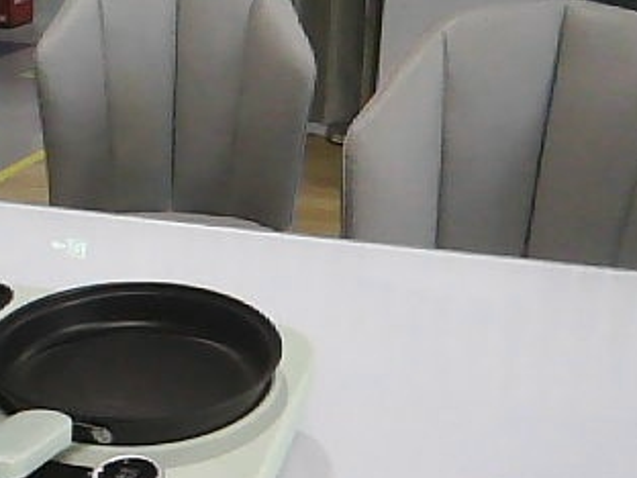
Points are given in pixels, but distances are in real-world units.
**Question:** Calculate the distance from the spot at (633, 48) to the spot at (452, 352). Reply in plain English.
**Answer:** 0.703m

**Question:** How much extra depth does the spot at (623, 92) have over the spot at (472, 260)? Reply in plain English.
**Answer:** 0.390m behind.

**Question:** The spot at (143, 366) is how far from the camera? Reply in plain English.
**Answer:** It's roughly 0.563m from the lens.

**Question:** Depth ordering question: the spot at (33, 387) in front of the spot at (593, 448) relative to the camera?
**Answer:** yes

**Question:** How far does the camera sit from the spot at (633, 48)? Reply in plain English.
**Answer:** It's about 1.299m away.

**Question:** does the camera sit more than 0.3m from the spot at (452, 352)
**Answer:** yes

